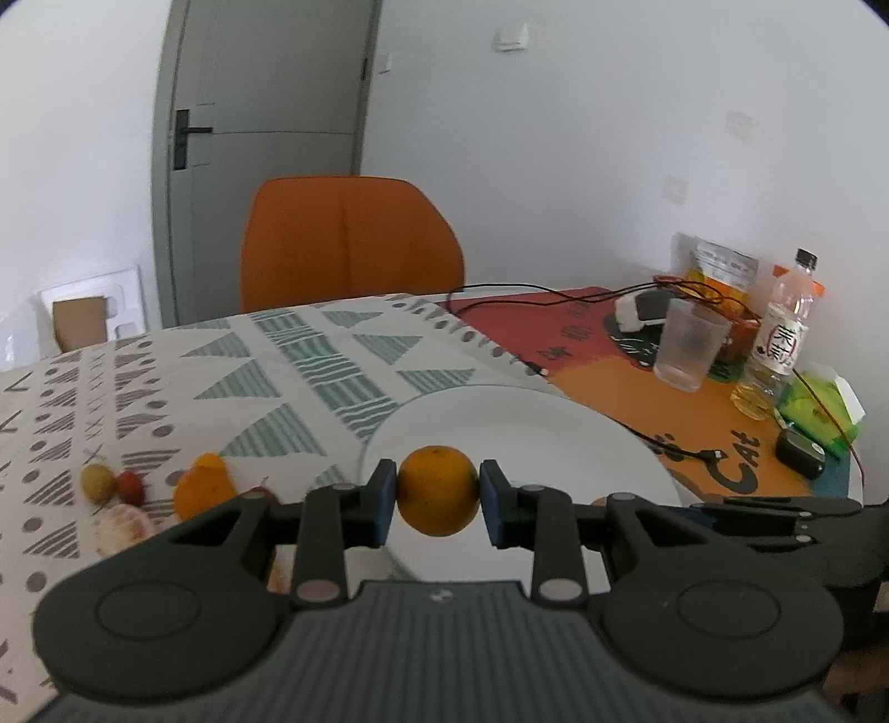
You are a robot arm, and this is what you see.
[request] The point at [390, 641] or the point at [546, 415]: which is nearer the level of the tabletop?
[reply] The point at [546, 415]
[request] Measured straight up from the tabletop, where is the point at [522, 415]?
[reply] 2.6 centimeters
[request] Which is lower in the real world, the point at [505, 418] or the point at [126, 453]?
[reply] The point at [126, 453]
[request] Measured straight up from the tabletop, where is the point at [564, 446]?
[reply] 1.8 centimeters
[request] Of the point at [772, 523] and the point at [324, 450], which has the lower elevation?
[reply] The point at [324, 450]
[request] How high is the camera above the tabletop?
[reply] 20.2 centimeters
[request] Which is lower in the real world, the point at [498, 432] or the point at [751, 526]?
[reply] The point at [498, 432]
